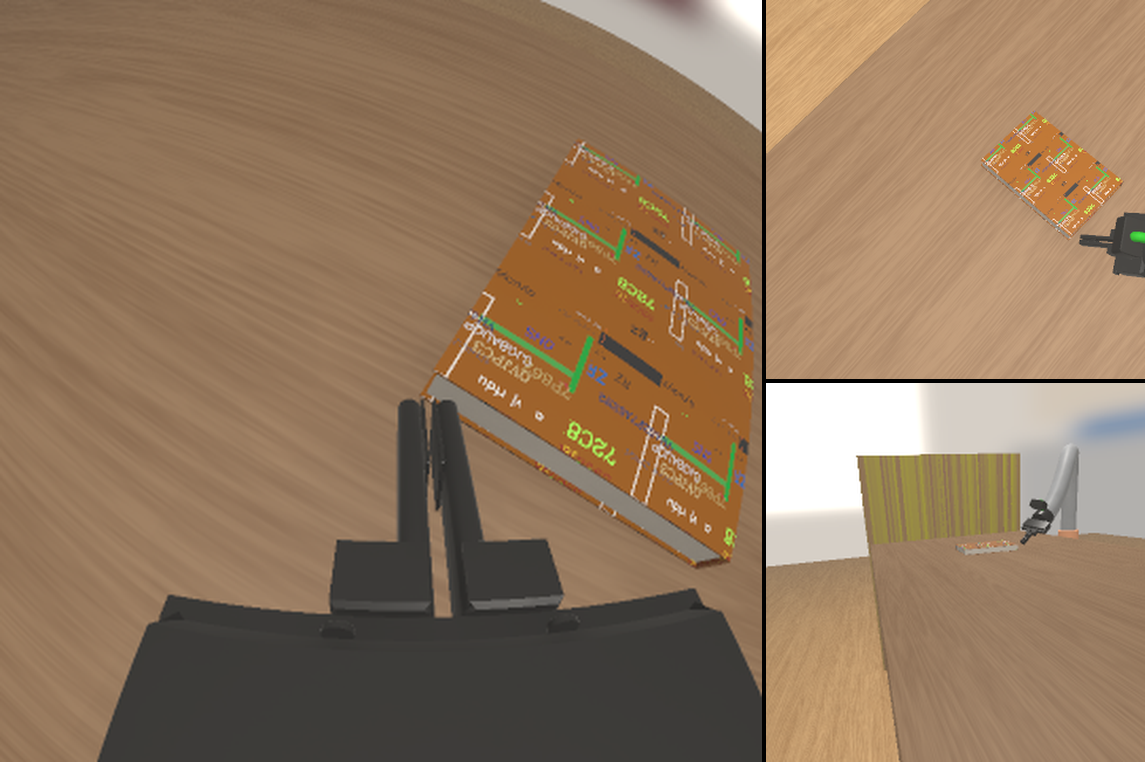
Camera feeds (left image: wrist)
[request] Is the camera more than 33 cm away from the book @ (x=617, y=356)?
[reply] No.
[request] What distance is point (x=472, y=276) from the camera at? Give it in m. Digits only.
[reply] 0.182
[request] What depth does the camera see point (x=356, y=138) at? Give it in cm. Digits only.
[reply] 21.6
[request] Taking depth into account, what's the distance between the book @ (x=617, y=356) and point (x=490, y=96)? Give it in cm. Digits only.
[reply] 22.2
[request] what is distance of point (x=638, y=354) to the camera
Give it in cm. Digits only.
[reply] 15.3
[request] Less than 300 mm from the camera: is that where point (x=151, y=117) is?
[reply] Yes.
